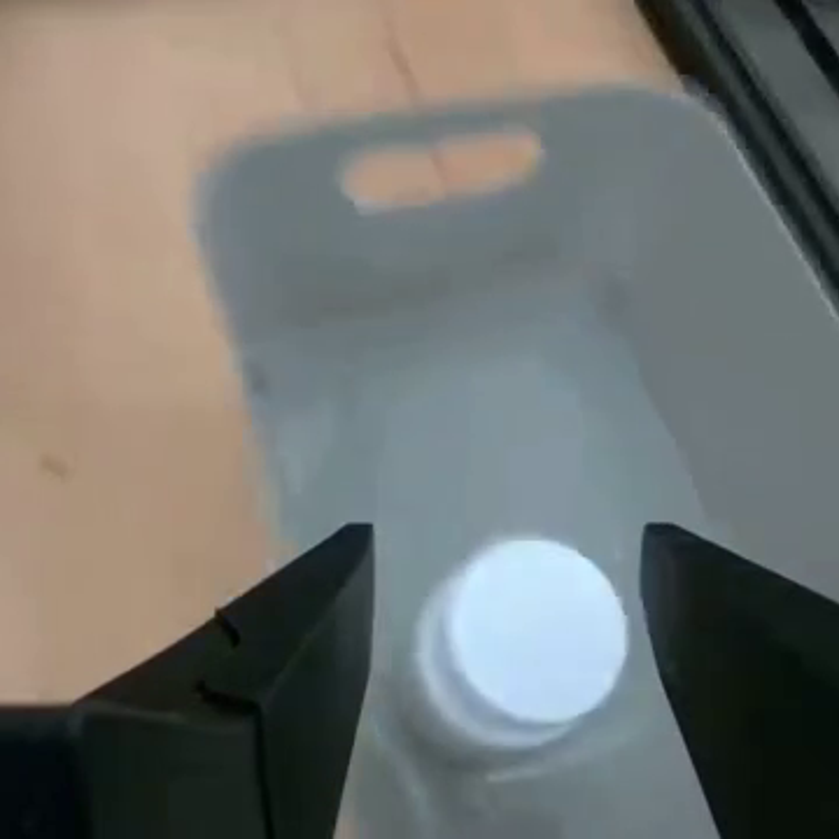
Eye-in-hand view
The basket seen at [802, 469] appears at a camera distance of 200 millimeters.
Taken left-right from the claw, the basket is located 92 millimeters to the right.
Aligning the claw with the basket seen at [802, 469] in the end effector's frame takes 92 millimeters to the right and 25 millimeters down.
